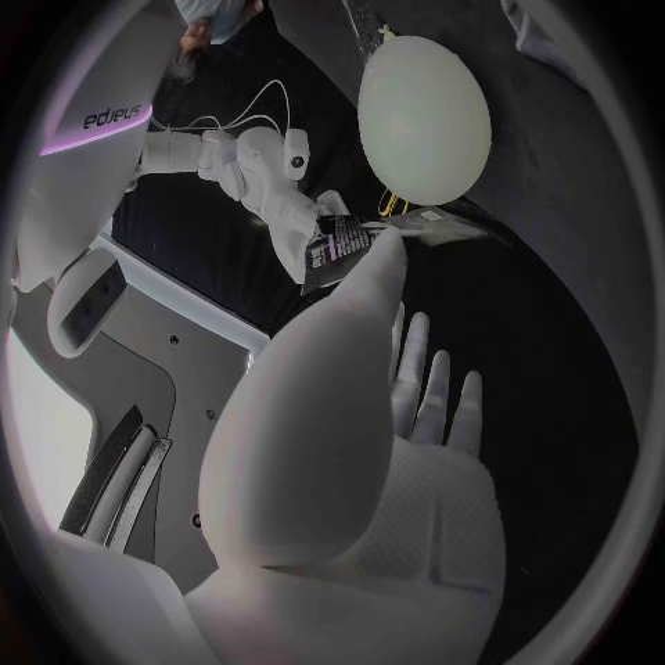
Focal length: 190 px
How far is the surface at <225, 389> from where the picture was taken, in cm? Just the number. 134
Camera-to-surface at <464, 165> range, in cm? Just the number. 13
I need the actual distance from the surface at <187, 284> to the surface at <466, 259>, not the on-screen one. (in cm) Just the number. 202
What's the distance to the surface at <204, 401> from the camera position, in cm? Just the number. 119
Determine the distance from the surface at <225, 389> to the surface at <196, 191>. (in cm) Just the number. 120
